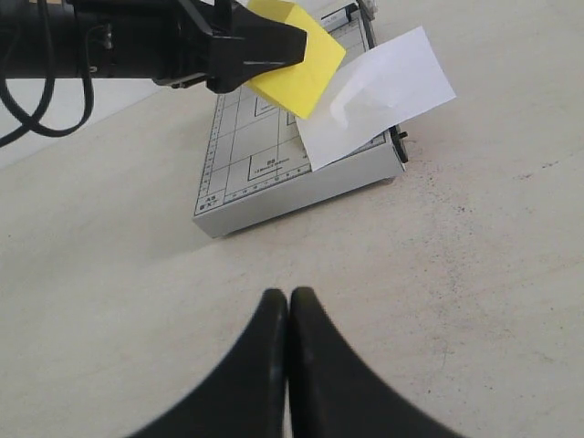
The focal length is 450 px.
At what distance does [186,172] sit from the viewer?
516 mm

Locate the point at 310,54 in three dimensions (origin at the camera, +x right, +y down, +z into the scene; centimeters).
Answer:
(1.5, -10.5, 32.6)

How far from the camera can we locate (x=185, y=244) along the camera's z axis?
43.0cm

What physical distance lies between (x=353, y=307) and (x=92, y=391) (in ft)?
0.751

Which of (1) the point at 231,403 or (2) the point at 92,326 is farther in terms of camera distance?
(2) the point at 92,326

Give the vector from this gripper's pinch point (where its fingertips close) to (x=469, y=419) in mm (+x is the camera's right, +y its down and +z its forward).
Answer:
(89, 77, 105)

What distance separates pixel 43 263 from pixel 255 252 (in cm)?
31.6

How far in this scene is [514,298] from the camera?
0.251m

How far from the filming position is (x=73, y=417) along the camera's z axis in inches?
14.10

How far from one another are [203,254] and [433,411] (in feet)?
0.787

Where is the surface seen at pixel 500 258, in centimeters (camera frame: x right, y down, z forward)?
(12.5, 3.5, 26.9)

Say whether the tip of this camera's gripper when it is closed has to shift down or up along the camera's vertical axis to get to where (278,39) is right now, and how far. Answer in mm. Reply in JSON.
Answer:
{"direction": "up", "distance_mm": 138}

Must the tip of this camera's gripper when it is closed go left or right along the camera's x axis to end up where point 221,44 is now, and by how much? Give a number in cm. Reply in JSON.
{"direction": "left", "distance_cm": 4.2}

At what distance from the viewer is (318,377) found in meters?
0.076

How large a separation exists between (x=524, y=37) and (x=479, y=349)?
274 millimetres

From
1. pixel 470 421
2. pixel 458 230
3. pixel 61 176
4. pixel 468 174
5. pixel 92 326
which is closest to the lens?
pixel 470 421

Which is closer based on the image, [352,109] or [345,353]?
[345,353]

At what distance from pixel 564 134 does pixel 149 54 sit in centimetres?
27.6

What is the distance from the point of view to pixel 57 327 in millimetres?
446

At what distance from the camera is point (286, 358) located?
0.316 feet

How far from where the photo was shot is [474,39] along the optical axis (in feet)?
1.355

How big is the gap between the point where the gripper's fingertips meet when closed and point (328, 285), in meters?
0.202

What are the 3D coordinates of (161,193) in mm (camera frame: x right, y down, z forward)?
(-147, -6, 514)

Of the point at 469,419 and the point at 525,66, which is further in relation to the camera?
the point at 525,66

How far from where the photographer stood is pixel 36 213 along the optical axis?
650mm

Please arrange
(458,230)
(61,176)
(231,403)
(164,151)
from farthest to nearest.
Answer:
(61,176), (164,151), (458,230), (231,403)

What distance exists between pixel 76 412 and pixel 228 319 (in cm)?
14.6
